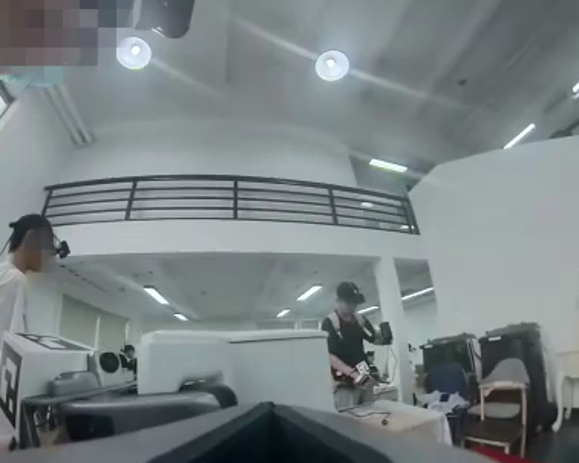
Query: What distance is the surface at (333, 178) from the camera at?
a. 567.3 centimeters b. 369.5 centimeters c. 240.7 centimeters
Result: b
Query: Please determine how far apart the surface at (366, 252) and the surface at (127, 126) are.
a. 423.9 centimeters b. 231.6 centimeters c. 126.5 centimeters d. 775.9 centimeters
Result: a
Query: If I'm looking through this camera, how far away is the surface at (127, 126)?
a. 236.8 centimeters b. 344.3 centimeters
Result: b
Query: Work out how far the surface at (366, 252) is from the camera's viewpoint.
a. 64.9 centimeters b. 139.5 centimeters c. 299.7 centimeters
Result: c
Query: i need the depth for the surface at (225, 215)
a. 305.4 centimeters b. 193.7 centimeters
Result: a
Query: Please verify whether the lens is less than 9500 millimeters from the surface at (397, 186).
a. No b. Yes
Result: b
